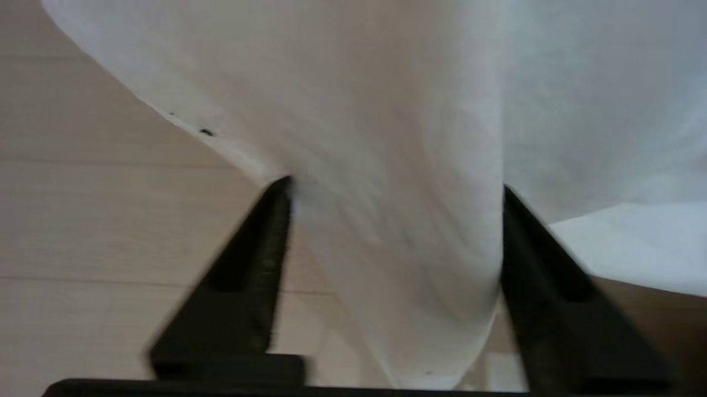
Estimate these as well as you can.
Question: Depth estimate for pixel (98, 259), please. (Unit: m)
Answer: 0.561 m

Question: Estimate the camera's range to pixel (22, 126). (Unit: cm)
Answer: 61.0 cm

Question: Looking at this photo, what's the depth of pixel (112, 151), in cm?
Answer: 59.9 cm

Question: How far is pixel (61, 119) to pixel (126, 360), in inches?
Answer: 16.5 in

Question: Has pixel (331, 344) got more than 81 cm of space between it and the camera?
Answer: No

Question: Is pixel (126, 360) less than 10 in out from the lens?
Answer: No

